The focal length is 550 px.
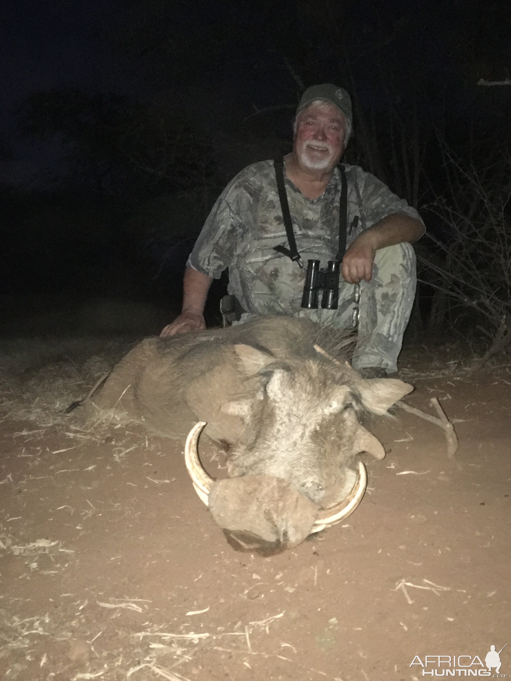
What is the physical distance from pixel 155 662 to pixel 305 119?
10.3 feet

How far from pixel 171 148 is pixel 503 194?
386 cm

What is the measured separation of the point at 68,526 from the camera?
6.31 feet

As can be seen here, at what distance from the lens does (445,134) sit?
682 centimetres

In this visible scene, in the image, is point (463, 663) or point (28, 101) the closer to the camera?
point (463, 663)

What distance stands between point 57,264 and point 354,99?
1007 cm

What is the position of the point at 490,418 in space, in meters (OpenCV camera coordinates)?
(1.18, 0.39, 2.77)

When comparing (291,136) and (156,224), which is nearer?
(291,136)

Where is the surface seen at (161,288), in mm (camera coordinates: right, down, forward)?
(-2356, -1311, 13836)

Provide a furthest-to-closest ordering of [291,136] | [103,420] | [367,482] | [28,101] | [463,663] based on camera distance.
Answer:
[28,101] → [291,136] → [103,420] → [367,482] → [463,663]

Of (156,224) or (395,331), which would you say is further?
(156,224)

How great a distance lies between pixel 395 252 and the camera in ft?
10.3

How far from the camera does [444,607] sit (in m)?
1.54

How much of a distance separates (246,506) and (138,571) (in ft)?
1.38

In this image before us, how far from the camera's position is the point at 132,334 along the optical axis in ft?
26.9

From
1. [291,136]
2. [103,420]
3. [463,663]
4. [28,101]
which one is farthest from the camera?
[28,101]

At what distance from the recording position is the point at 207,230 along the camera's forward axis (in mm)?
3475

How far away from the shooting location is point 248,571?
5.62ft

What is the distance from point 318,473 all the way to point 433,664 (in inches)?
23.6

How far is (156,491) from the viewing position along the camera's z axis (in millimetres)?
2154

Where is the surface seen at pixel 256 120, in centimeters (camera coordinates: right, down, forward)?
(1, -250, 625)

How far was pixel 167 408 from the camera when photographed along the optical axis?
2.65 meters

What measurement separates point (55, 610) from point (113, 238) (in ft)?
46.4
